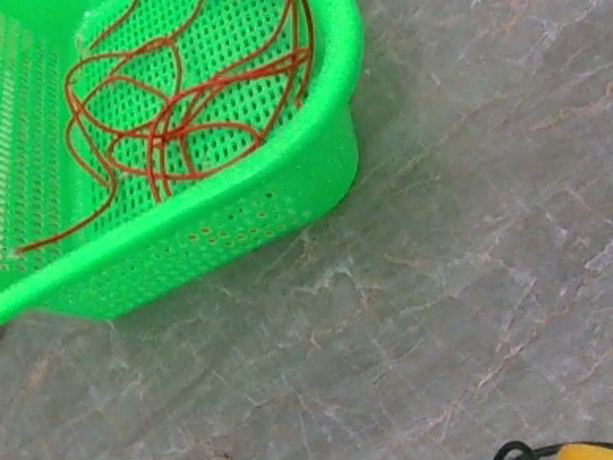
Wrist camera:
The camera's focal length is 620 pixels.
Operator: Say which is more distant from the camera: the surface at (x=199, y=192) or the surface at (x=226, y=378).
(1) the surface at (x=199, y=192)
(2) the surface at (x=226, y=378)
Robot: (2)
Operator: Give the 3D distance separating the surface at (x=199, y=192) and the surface at (x=133, y=73).
(1) 255 millimetres
(2) 554 millimetres
(3) 118 millimetres
(4) 1202 millimetres
Robot: (1)
Operator: What distance separates the surface at (x=112, y=147) from the camera?
(1) 776 millimetres
(2) 434 millimetres
Robot: (2)
Operator: What's the difference between how far the surface at (x=133, y=73) is and how far the surface at (x=337, y=45) is from the camera?
(1) 656 millimetres
(2) 122 millimetres
(3) 375 millimetres
(4) 214 millimetres
Robot: (4)
Operator: Compare the surface at (x=139, y=7) with the surface at (x=345, y=166): which one is closer to the camera?
(1) the surface at (x=139, y=7)
(2) the surface at (x=345, y=166)
Robot: (2)
